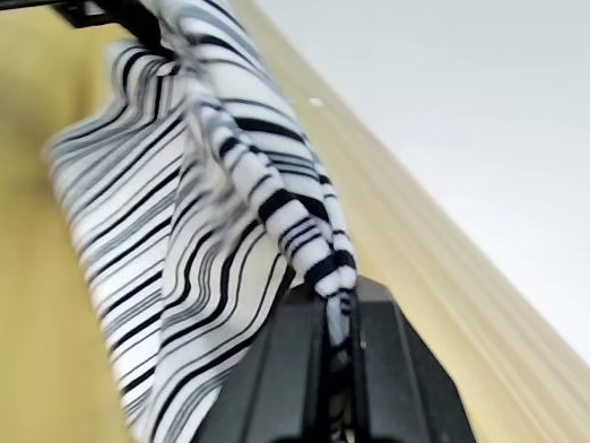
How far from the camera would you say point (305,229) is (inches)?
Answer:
I'd estimate 3.1 in.
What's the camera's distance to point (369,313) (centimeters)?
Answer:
Looks like 6.7 cm.
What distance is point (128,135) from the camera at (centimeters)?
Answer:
Maybe 23.6 cm.
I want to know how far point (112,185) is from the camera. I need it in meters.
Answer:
I'd say 0.231 m.
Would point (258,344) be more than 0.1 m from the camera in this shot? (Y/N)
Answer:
N
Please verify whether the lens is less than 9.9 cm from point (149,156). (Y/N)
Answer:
N
